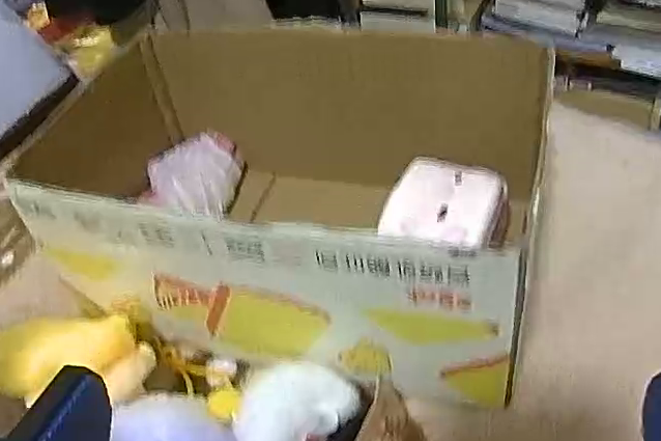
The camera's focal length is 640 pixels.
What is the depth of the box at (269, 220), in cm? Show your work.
Real size ≈ 17.8 cm
Opposite edges: (254, 360), (292, 26)
Size in pixels = sqrt((292 - 254)^2 + (360 - 26)^2) = 336 px
Distance = focal length * real size / size in pixels = 640 * 17.8 / 336 = 33.9 cm
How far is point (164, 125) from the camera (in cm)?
40.3
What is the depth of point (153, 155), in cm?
39.8
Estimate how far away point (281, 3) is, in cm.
119.5
